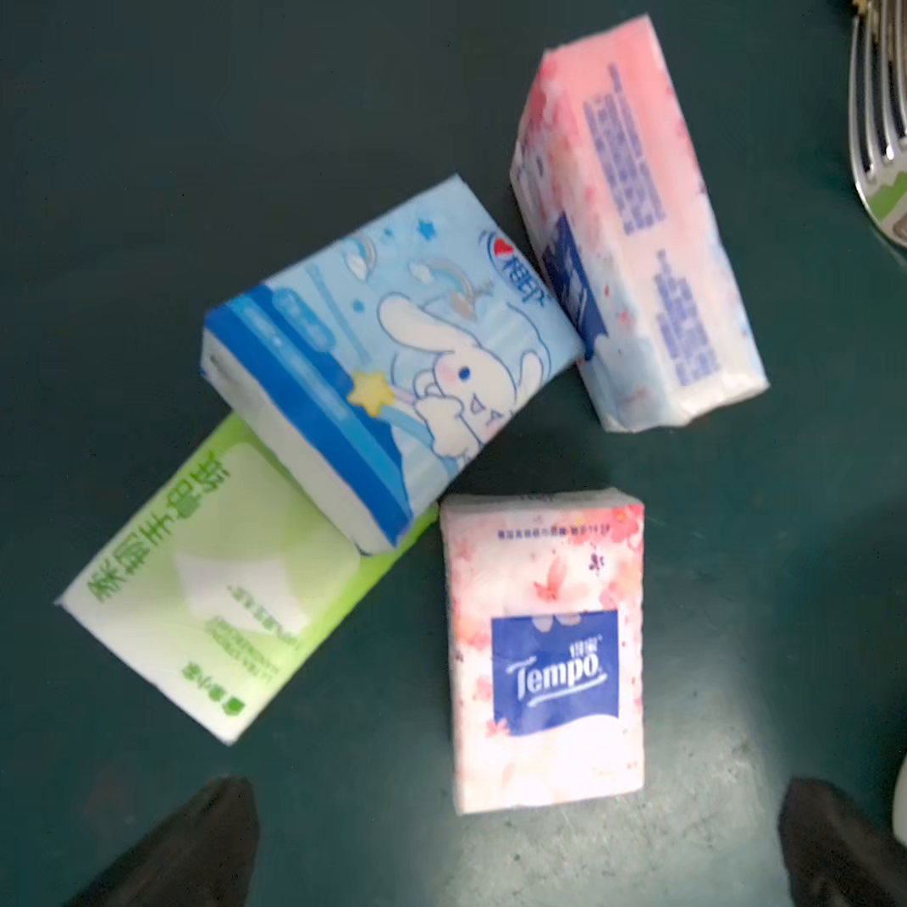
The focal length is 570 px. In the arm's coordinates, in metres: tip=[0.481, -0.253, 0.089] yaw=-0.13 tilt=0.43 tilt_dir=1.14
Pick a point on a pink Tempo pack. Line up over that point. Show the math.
Pink Tempo pack: at (542, 651)
Where the gripper would land: (503, 725)
Gap right in the image ≈ 0.009 m
Gap up in the image ≈ 0.015 m
Image right, in the arm's axes = (cos(yaw), sin(yaw)) = (cos(-0.13), sin(-0.13)) = (0.992, -0.130)
Image up, in the arm's axes = (-sin(yaw), cos(yaw)) = (0.130, 0.992)
Move = gap right × image right + gap up × image up = 0.009 × (0.992, -0.130) + 0.015 × (0.130, 0.992) = (0.011, 0.014) m
Goal = tip + move = (0.481, -0.253) + (0.011, 0.014) = (0.492, -0.239) m
Distance to move = √(0.011² + 0.014²) = 0.018 m
Already lined up (within 0.02 m)? 0.018 < 0.02, so yes
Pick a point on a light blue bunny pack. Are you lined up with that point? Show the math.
Light blue bunny pack: at (395, 367)
Where the gripper would land: (503, 725)
Gap right in the image ≈ -0.022 m
Gap up in the image ≈ 0.074 m
Image right, in the arm's axes = (cos(yaw), sin(yaw)) = (cos(-0.13), sin(-0.13)) = (0.992, -0.130)
Image up, in the arm's axes = (-sin(yaw), cos(yaw)) = (0.130, 0.992)
Move = gap right × image right + gap up × image up = -0.022 × (0.992, -0.130) + 0.074 × (0.130, 0.992) = (-0.012, 0.076) m
Goal = tip + move = (0.481, -0.253) + (-0.012, 0.076) = (0.469, -0.177) m
Distance to move = √((-0.012)² + 0.076²) = 0.077 m
Lined up (within 0.02 m)? 0.077 ≥ 0.02, so no
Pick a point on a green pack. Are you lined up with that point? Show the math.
Green pack: at (217, 579)
Where the gripper would land: (503, 725)
Gap right in the image ≈ -0.064 m
Gap up in the image ≈ 0.030 m
Image right, in the arm's axes = (cos(yaw), sin(yaw)) = (cos(-0.13), sin(-0.13)) = (0.992, -0.130)
Image up, in the arm's axes = (-sin(yaw), cos(yaw)) = (0.130, 0.992)
Move = gap right × image right + gap up × image up = -0.064 × (0.992, -0.130) + 0.030 × (0.130, 0.992) = (-0.060, 0.038) m
Goal = tip + move = (0.481, -0.253) + (-0.060, 0.038) = (0.421, -0.215) m
Distance to move = √((-0.060)² + 0.038²) = 0.071 m
Lined up (within 0.02 m)? 0.071 ≥ 0.02, so no
